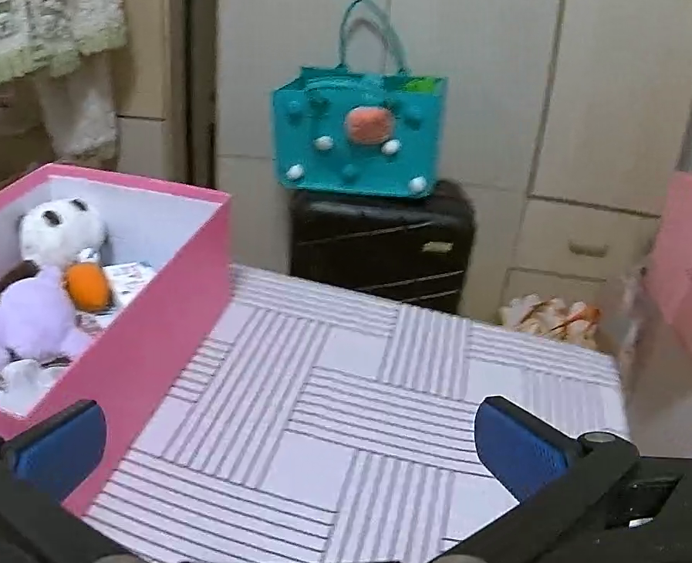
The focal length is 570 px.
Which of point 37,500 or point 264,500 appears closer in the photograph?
point 37,500

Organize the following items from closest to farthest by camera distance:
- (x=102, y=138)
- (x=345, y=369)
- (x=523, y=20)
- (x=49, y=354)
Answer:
(x=49, y=354)
(x=345, y=369)
(x=523, y=20)
(x=102, y=138)

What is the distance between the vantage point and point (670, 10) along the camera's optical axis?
969 mm

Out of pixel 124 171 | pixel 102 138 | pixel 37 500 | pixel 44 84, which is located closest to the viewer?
pixel 37 500

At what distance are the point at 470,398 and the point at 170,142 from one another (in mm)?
1149

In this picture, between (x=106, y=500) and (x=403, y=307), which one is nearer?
(x=106, y=500)

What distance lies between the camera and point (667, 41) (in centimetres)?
100.4

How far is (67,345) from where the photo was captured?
0.376 metres

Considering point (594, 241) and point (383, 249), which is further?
point (594, 241)

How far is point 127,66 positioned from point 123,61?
1.6 cm

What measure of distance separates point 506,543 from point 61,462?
81mm

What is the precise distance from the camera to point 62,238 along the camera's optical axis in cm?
46.0

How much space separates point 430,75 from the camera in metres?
1.114

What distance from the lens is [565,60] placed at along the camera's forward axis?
3.486 feet

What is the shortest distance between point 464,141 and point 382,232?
30.5 cm

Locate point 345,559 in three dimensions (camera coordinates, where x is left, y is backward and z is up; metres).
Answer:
(-0.003, -0.321, -0.168)

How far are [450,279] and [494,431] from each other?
3.287 feet

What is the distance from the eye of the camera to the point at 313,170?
1.051 metres

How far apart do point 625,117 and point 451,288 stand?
0.543 m

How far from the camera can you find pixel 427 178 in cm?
103.8

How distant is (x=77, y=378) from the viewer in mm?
286

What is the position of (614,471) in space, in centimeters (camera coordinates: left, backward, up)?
(-4.3, -8.0, -3.0)

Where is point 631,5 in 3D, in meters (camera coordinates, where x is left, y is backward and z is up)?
(-0.601, -0.978, 0.557)
